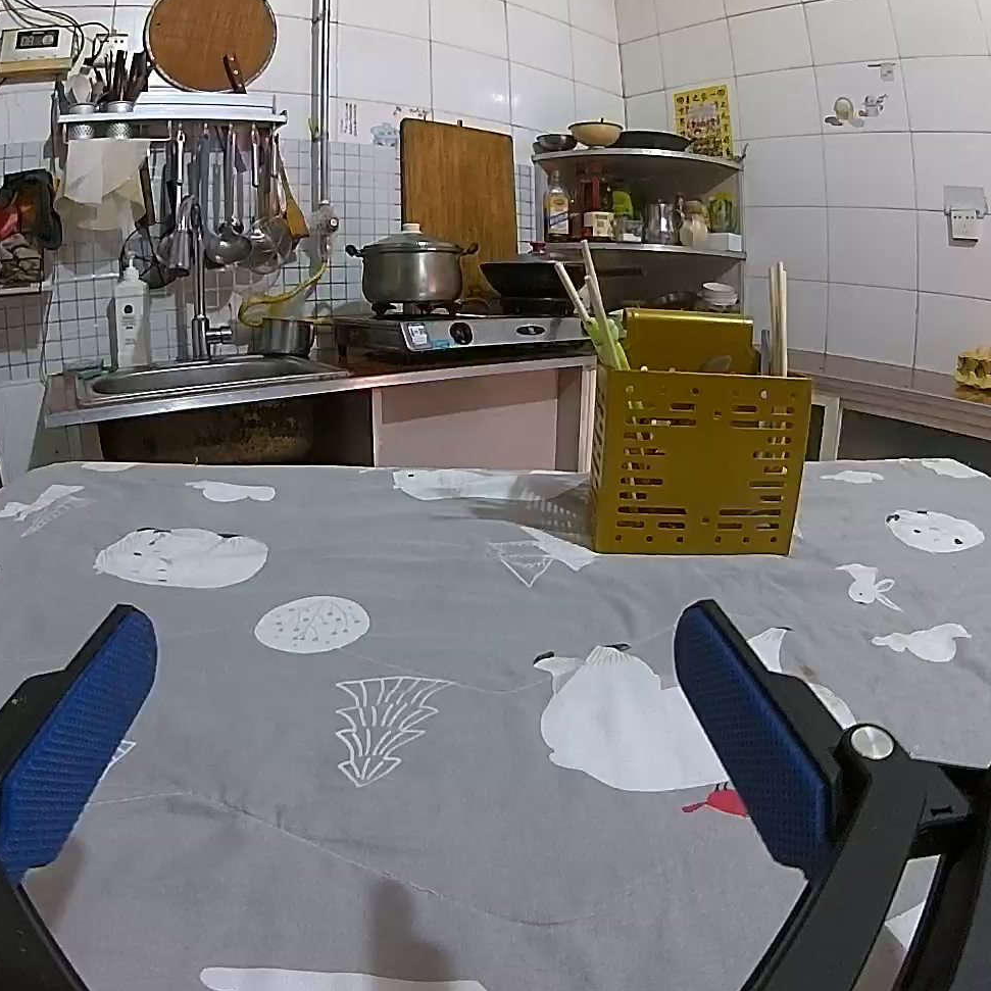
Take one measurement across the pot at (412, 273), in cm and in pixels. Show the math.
Physical size ≈ 24.2 cm
Edge pixels: (361, 270), (462, 264)
Size in the image = √((462 - 361)² + (270 - 264)²) = 101 px
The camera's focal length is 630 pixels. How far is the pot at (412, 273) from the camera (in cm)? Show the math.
Distance = focal length × physical size / size in the image = 630 × 24.2 / 101 = 151.0 cm
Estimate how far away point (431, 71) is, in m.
1.774
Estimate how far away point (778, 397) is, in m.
0.376
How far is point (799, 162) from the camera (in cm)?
167.3
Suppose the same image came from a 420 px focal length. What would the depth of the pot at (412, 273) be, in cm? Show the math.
Distance = focal length × physical size / size in the image = 420 × 24.2 / 101 = 100.6 cm
